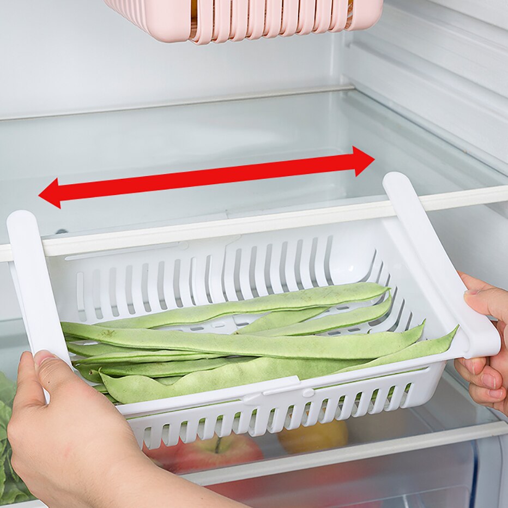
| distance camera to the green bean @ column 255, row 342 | 71.2 centimetres |
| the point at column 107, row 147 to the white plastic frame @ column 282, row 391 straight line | 32.8 centimetres |
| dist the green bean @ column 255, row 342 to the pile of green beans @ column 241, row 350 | 1.3 centimetres |
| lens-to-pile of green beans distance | 70.5 centimetres |
